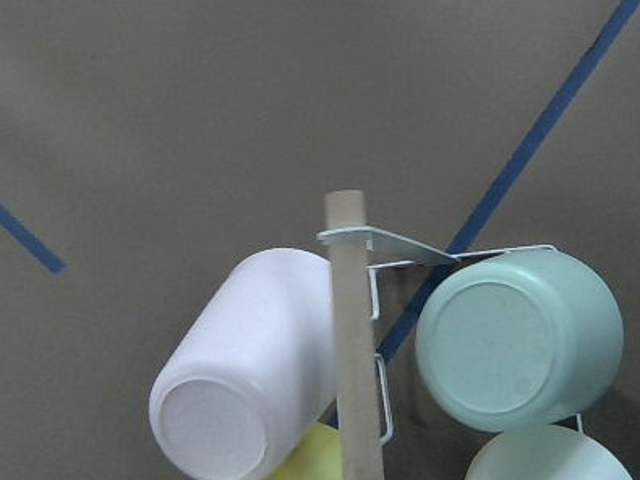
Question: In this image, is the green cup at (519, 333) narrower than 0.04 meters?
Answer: No

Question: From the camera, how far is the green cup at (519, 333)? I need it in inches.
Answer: 10.1

